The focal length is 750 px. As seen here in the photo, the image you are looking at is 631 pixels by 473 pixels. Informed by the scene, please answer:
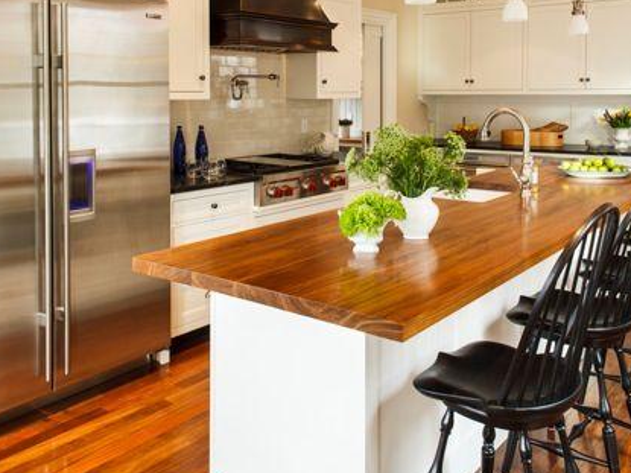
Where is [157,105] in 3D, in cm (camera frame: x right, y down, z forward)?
(-73, -61, 351)

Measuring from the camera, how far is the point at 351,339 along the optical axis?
206 centimetres

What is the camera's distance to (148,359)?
12.5ft

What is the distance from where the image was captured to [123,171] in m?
3.42

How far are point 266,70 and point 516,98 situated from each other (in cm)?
276

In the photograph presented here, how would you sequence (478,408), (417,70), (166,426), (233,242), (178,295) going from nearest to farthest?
(478,408), (233,242), (166,426), (178,295), (417,70)

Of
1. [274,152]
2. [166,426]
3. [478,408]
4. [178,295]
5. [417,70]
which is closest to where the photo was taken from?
[478,408]

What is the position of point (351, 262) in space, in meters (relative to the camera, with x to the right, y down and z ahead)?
(0.11, 0.08, 2.20)

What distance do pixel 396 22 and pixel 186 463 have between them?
189 inches

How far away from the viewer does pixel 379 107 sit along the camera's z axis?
6586 mm

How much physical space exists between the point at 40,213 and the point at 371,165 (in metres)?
1.47

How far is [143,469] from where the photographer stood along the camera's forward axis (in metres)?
2.82

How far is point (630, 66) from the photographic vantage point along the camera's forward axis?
5.89 meters

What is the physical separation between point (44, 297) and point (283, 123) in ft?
8.55

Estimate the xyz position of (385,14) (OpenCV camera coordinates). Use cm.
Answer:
(61, -192, 644)

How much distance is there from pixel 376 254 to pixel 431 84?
502 centimetres

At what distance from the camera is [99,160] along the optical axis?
10.8 ft

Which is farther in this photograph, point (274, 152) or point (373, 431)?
point (274, 152)

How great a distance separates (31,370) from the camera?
3.20 m

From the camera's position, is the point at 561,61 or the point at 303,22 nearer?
the point at 303,22

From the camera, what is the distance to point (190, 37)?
163 inches

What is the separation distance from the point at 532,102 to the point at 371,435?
210 inches
